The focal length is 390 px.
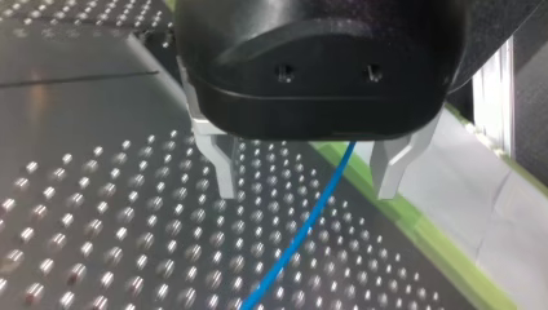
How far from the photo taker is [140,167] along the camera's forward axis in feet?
0.849

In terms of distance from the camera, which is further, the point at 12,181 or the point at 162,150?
the point at 162,150

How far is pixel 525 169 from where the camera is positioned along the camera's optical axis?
68.0 cm

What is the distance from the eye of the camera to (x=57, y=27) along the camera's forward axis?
0.320 meters

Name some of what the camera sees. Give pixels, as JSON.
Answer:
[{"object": "blue cable", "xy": [304, 233]}]

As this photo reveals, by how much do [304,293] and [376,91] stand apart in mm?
196

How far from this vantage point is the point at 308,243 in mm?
285

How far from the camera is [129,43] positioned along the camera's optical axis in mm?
354

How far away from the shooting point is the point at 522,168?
675 mm

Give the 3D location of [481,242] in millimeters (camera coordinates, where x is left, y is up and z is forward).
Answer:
(-211, -78, 410)

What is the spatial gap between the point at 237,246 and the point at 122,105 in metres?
0.138

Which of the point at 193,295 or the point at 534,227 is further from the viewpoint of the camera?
the point at 534,227

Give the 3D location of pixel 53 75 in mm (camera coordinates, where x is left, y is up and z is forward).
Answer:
(160, 65, 281)

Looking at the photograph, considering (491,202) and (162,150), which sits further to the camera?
(491,202)

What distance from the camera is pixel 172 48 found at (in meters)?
0.375

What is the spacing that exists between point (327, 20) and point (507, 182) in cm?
61.1

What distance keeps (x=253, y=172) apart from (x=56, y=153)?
0.137 metres

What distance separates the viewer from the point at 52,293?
0.181 meters
